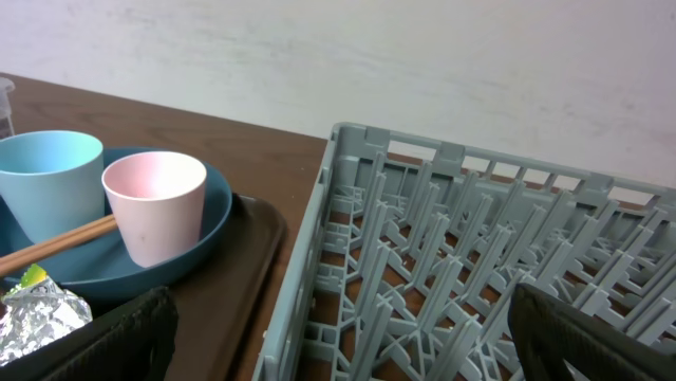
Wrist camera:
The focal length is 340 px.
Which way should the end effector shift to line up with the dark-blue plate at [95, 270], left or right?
Left.
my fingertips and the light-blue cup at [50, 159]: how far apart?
32.4 centimetres, roughly.
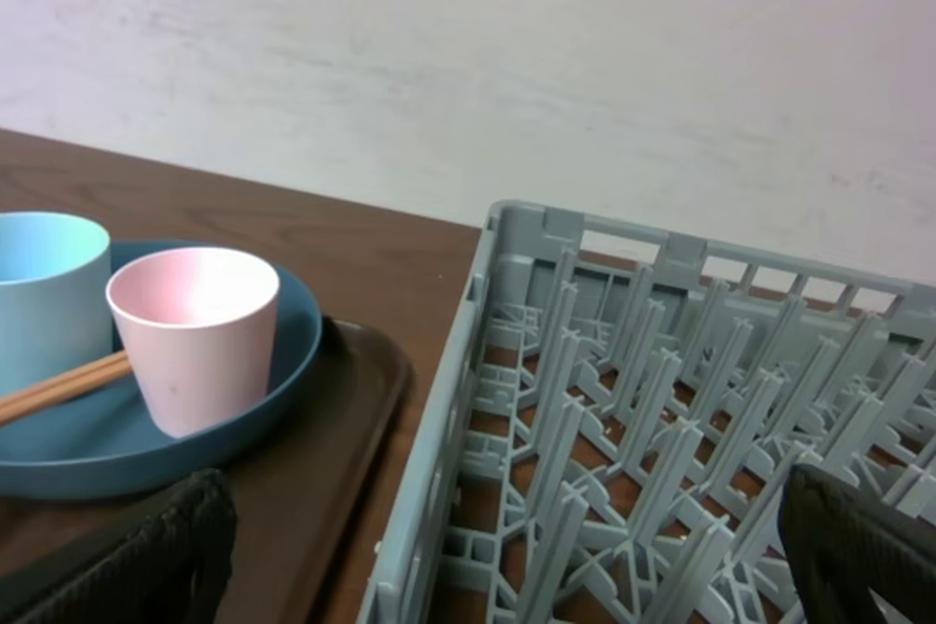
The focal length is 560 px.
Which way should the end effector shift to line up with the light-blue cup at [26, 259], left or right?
Left.
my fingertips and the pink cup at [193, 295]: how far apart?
26.6 centimetres, roughly.
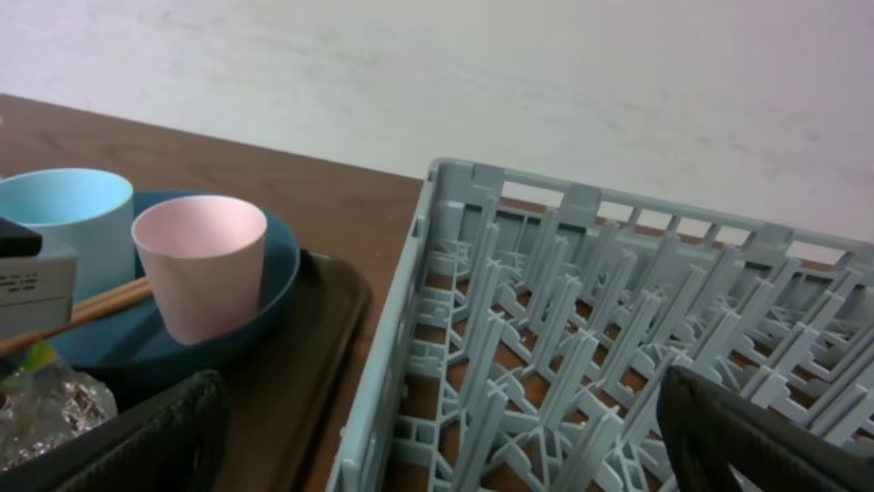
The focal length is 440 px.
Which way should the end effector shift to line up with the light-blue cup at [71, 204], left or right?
Left.
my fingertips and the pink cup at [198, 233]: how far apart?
26.6 centimetres, roughly.
